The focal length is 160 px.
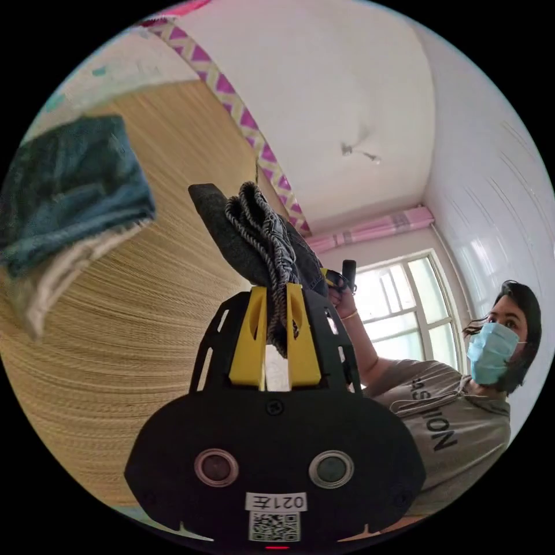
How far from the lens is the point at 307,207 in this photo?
2401mm

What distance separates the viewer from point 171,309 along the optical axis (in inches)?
13.66

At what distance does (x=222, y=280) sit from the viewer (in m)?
0.578

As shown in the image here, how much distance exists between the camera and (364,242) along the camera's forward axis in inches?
103.13

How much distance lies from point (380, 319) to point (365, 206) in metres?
1.909

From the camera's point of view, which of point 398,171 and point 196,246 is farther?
point 398,171

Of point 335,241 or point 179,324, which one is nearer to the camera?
point 179,324

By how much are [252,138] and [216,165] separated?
3.654 feet

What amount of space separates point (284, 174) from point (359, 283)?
6.825 ft

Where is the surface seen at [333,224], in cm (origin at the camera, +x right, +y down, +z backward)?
(100.7, -106.9, -279.3)

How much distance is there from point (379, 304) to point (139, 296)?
299.4 centimetres

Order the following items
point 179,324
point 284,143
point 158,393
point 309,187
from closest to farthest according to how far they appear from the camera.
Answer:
point 158,393 < point 179,324 < point 284,143 < point 309,187

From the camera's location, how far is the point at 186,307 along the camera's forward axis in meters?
0.394

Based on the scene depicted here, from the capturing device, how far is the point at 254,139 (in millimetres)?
1330

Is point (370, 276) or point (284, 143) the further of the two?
point (370, 276)

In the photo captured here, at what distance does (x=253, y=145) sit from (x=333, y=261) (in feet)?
7.099

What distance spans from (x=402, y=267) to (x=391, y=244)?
476 mm

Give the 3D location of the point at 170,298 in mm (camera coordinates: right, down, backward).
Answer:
(-268, 37, -354)

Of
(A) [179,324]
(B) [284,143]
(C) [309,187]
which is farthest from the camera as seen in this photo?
(C) [309,187]

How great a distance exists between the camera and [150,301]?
296mm

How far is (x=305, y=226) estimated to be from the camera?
2.807 m

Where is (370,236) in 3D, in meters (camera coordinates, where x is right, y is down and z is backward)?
(1.556, -0.788, -2.473)

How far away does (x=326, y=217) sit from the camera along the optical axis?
2624 mm
